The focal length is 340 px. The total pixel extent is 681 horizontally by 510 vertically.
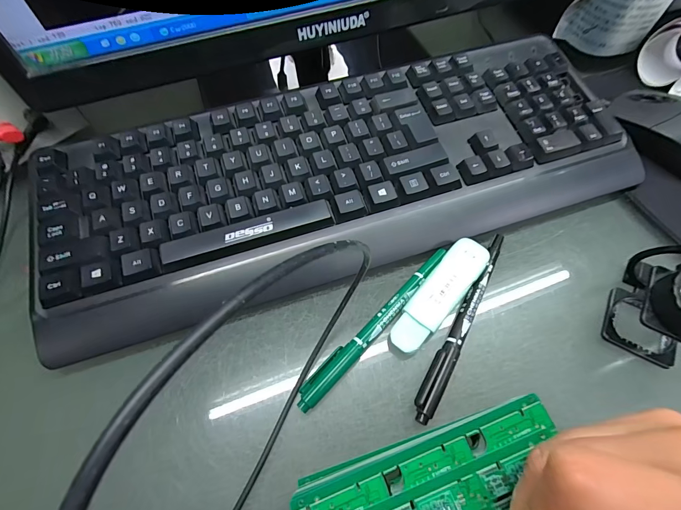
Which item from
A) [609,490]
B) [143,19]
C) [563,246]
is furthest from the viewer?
[563,246]

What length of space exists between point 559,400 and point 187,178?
0.277 metres

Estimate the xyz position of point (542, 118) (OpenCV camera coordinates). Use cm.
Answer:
(15.8, -10.6, 26.4)

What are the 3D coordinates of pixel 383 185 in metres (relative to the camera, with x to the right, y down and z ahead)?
(0.030, -0.049, 0.238)

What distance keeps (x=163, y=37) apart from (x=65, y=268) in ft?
0.540

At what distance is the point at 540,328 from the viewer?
0.222m

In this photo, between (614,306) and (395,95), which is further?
(395,95)

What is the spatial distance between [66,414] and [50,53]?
11.30 inches

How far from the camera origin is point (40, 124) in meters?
0.266

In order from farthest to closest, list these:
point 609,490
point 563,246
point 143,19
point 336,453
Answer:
1. point 563,246
2. point 143,19
3. point 336,453
4. point 609,490

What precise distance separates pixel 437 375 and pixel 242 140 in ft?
0.680

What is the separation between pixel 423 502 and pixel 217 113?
0.276 meters

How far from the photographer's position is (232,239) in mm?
219

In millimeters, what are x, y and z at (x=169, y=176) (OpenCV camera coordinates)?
(-120, -55, 237)

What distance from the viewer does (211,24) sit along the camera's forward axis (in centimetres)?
23.3

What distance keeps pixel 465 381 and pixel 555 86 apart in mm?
247

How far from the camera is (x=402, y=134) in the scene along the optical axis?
25.4cm

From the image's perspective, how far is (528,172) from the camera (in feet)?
0.843

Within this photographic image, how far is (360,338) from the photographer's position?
20.9 centimetres

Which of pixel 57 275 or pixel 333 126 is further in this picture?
pixel 333 126

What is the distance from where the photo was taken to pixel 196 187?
23.4 centimetres

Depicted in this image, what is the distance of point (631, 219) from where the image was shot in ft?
0.859

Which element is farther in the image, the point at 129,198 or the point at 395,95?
the point at 395,95
